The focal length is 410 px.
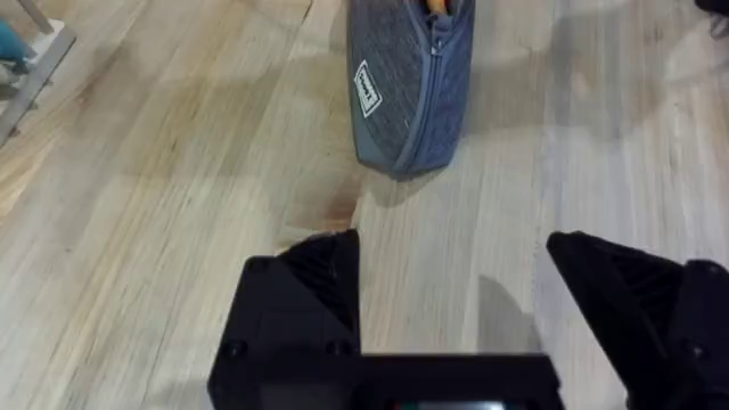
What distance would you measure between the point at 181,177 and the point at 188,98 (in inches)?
2.82

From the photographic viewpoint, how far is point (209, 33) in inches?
14.29

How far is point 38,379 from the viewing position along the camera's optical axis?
0.246 meters

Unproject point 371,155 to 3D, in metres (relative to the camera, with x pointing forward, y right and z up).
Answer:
(0.310, 0.008, 0.040)

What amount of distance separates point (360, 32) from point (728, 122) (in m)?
0.345

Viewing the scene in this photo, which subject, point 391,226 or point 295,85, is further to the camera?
point 295,85

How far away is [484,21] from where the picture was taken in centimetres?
40.0

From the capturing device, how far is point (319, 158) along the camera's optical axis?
0.323 metres

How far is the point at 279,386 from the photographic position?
0.243ft

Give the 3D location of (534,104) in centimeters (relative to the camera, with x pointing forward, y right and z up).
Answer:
(36.4, 15.2, 9.2)

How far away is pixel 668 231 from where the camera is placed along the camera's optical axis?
32.5 centimetres

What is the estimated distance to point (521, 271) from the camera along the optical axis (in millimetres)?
300

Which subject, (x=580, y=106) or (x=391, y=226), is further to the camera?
(x=580, y=106)

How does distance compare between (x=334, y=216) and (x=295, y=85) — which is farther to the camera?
(x=295, y=85)

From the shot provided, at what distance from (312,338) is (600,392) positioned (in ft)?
0.877

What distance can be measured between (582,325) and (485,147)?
15.1 cm

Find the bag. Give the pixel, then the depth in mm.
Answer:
(407, 84), 267 mm

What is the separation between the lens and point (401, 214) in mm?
310
